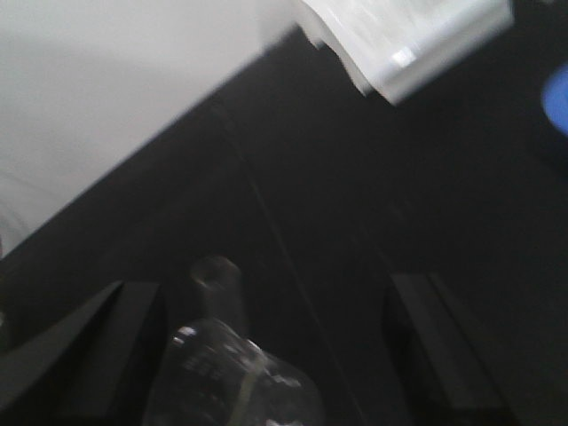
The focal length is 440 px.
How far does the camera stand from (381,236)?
362 mm

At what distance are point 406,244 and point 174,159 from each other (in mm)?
384

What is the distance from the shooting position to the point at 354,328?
329 millimetres

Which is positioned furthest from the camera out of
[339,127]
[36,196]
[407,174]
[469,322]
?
[36,196]

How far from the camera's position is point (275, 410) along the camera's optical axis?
0.32 meters

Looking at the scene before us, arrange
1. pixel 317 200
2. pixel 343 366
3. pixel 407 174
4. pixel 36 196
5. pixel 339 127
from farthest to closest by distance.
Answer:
1. pixel 36 196
2. pixel 339 127
3. pixel 317 200
4. pixel 407 174
5. pixel 343 366

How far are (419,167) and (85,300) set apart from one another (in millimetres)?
423

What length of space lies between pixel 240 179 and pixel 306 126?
3.83 inches

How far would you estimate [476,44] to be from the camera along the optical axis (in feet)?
1.31

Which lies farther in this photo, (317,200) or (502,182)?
(317,200)

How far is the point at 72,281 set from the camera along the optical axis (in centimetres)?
58.8

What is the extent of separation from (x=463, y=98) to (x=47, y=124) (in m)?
0.52

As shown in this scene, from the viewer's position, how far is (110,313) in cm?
9.6

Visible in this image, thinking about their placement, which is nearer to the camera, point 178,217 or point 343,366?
point 343,366

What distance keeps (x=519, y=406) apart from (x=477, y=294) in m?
0.25

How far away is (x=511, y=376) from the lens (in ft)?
0.24

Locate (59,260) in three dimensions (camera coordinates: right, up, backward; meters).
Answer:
(-0.310, -0.093, -0.641)

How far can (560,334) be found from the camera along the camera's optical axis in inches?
10.06

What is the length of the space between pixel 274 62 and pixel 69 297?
420 mm

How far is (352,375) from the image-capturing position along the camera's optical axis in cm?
30.9

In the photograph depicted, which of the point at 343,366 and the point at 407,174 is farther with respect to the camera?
the point at 407,174

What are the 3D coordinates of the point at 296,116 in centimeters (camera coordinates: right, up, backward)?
(2.8, 9.4, -52.0)

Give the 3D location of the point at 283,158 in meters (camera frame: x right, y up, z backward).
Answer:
(0.012, 0.042, -0.489)
